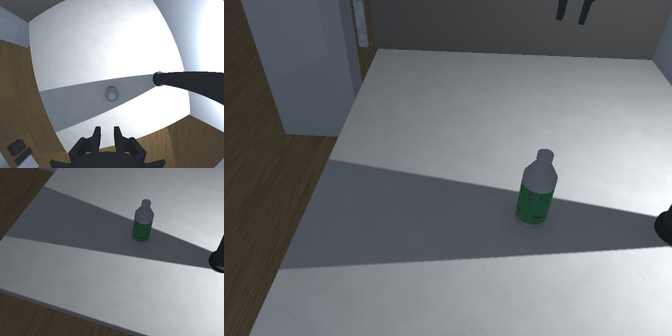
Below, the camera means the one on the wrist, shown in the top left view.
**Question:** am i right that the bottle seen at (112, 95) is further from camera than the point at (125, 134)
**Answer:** No.

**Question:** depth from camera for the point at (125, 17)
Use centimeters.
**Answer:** 55.6 cm.

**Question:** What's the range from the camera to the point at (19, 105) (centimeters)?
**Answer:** 118.4 cm.

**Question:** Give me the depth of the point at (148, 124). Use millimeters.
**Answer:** 590 mm.

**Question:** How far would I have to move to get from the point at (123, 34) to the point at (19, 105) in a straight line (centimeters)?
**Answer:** 190.1 cm.

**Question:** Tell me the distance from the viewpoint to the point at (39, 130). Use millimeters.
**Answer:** 1208 mm.

